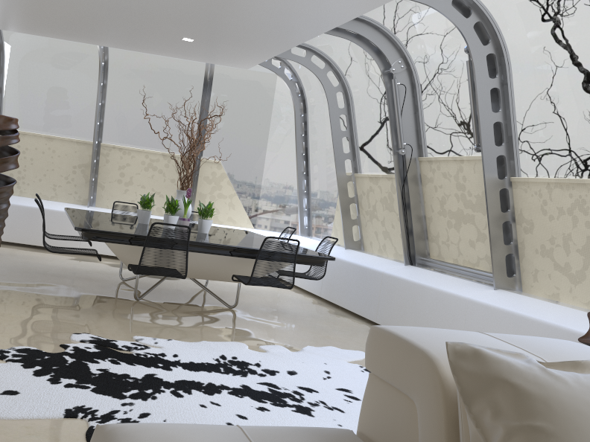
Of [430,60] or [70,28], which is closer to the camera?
[430,60]

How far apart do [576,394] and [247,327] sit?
481cm

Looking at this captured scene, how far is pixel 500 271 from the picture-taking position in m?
5.98

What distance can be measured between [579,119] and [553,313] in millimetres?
1507

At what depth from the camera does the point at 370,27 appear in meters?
6.94

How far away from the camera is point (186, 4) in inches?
236

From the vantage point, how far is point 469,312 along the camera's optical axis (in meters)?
5.86

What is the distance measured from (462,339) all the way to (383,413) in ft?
1.19

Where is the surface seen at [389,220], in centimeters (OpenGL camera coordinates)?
(115, 1, -811)

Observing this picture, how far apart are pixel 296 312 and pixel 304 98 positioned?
3.76 metres

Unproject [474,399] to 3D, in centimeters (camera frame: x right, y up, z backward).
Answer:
(46, -46, -174)

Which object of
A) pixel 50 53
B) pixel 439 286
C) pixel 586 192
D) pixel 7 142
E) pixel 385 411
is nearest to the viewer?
pixel 385 411

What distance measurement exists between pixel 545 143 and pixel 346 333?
8.69ft

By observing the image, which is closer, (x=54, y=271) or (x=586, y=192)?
(x=586, y=192)

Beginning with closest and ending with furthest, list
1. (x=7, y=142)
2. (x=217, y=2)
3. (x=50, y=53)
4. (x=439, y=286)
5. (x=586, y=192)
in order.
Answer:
1. (x=586, y=192)
2. (x=217, y=2)
3. (x=439, y=286)
4. (x=7, y=142)
5. (x=50, y=53)

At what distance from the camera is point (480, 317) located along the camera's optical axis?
5.73 meters

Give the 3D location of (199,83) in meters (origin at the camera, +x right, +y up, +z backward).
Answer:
(-1.44, 2.07, -9.86)

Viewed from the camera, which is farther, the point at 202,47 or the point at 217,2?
the point at 202,47

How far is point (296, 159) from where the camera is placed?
33.3ft

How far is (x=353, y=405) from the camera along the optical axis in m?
4.22

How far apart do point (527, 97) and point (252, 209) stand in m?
5.68

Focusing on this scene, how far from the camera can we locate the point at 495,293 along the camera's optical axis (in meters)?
5.88

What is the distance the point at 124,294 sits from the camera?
7056 millimetres
